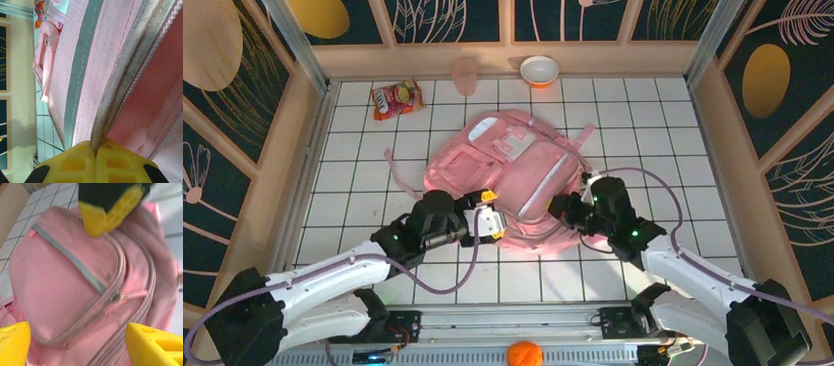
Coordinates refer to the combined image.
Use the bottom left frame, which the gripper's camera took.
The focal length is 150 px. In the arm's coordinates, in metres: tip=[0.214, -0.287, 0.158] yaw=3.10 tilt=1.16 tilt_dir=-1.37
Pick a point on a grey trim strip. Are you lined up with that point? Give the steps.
Grey trim strip: at (74, 260)
Spot straight below the gripper: (114, 349)
Gap right in the image ≈ -0.020 m
Gap up in the image ≈ 0.088 m
Image right, in the arm's axes = (cos(yaw), sin(yaw)) = (cos(3.10), sin(3.10)) = (-0.999, 0.042)
Image up, in the arm's axes = (-sin(yaw), cos(yaw)) = (-0.042, -0.999)
Move = gap right × image right + gap up × image up = -0.020 × (-0.999, 0.042) + 0.088 × (-0.042, -0.999) = (0.016, -0.089) m
Target = tip + move = (0.214, -0.287) + (0.016, -0.089) = (0.230, -0.376) m
Distance to move = √(0.016² + (-0.089)²) = 0.090 m
Lined up (within 0.02 m)? 0.090 ≥ 0.02, so no
